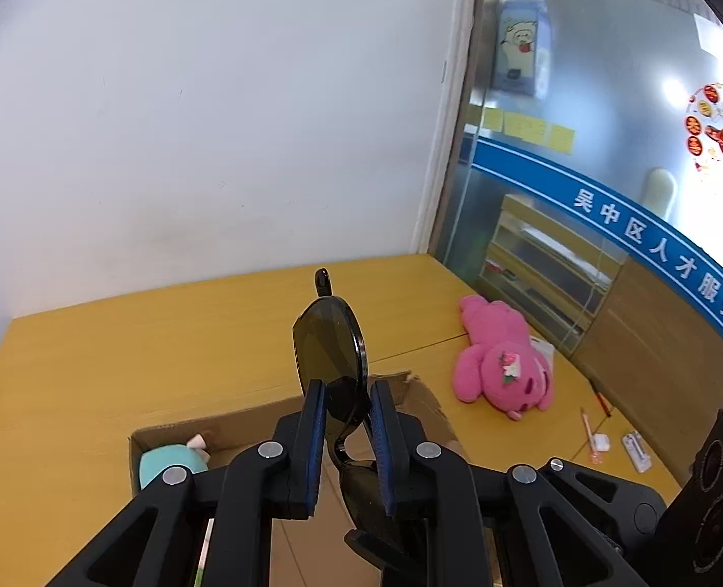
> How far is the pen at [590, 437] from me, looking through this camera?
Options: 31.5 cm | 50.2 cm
50.2 cm
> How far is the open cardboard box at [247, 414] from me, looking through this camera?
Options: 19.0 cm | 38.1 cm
38.1 cm
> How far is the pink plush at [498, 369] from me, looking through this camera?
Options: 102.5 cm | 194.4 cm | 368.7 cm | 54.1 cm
54.1 cm
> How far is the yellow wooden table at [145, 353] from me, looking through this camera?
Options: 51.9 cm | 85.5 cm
51.9 cm
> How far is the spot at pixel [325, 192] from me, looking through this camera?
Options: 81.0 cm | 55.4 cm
81.0 cm
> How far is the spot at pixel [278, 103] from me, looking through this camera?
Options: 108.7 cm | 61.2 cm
61.2 cm
